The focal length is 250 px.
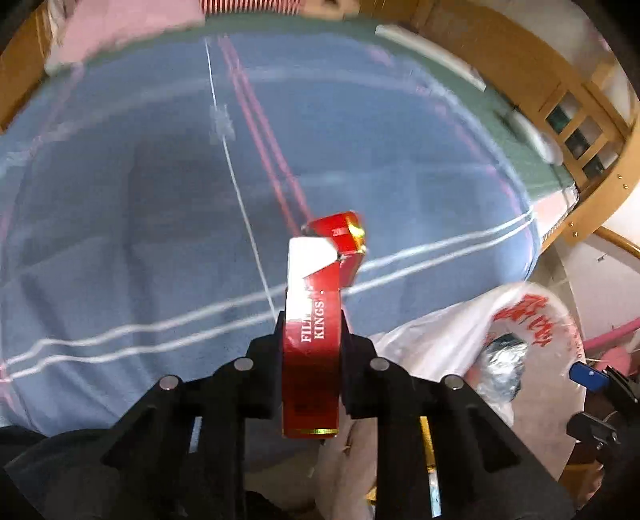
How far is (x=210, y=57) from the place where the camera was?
270 mm

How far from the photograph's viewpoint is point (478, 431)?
1.79 inches

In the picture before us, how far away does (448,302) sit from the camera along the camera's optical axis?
0.516 ft

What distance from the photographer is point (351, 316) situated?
0.456ft

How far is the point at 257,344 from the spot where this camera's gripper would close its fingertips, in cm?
4.5

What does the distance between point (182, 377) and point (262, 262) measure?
0.267ft

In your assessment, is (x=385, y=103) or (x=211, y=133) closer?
(x=211, y=133)

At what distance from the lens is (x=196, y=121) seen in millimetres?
191

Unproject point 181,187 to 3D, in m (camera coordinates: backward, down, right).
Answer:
(-0.155, -0.051, -0.093)

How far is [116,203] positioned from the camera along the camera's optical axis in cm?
13.9

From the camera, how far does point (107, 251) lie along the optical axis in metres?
0.123

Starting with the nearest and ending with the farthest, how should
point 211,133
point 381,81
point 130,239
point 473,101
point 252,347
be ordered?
point 252,347
point 130,239
point 211,133
point 381,81
point 473,101

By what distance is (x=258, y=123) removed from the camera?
7.89 inches

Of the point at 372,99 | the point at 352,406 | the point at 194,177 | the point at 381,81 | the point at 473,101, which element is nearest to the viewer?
the point at 352,406

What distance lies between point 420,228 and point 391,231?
0.029m

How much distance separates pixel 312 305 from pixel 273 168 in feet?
0.403

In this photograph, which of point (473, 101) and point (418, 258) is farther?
point (473, 101)

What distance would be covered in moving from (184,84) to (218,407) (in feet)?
1.103

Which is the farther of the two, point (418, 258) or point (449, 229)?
point (449, 229)

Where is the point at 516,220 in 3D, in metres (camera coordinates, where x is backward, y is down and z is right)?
(-0.229, -0.047, 0.263)

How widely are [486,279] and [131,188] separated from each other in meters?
0.305

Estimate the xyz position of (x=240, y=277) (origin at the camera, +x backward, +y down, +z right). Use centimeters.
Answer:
(-13.6, 1.1, -4.0)

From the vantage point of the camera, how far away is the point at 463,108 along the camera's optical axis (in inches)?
13.61

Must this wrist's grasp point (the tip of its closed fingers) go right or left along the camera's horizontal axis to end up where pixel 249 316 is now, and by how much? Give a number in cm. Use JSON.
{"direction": "left", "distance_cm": 3.3}

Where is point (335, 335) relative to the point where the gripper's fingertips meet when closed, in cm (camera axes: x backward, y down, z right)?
(3.8, -0.4, 1.0)

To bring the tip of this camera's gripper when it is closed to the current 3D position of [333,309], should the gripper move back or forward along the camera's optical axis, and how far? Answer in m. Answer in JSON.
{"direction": "back", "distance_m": 0.036}

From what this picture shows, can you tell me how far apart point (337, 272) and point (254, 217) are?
8.0 cm
